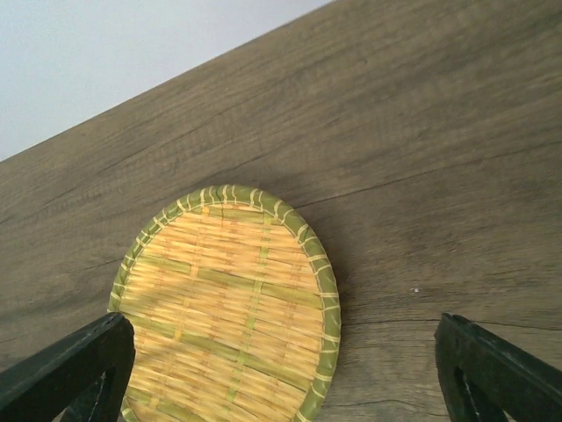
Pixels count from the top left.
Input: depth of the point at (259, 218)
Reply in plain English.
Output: The z-distance from the camera to the point at (259, 218) is 23.0 centimeters.
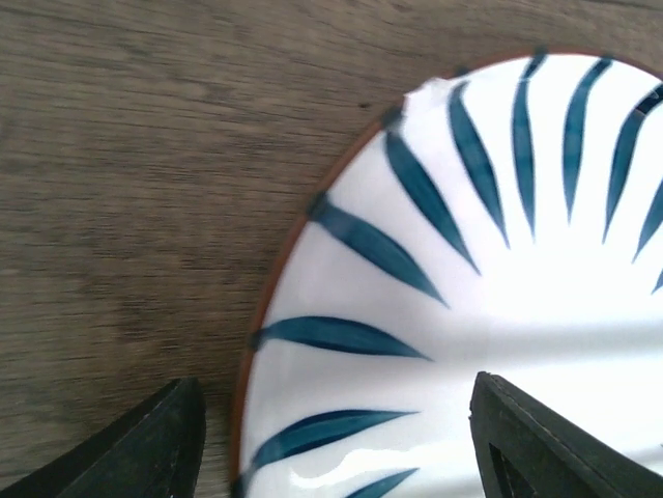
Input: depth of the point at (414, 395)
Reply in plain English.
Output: The z-distance from the camera to the point at (414, 395) is 11.3 centimeters.
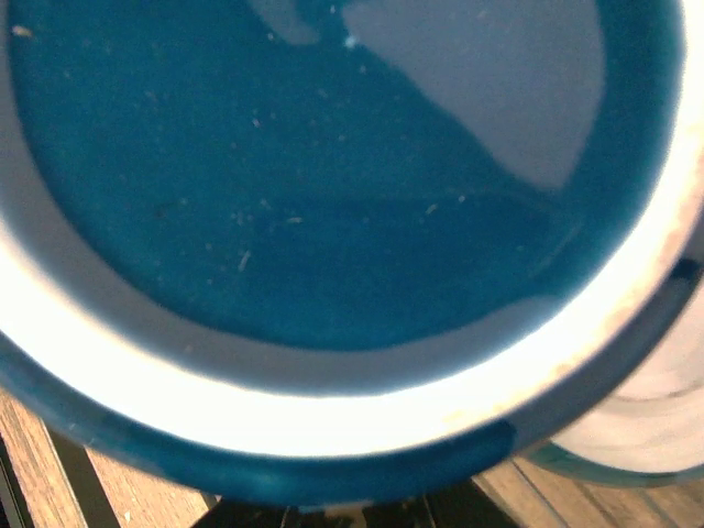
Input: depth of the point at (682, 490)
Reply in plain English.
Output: The z-distance from the camera to the point at (682, 490) is 17.2 centimeters.
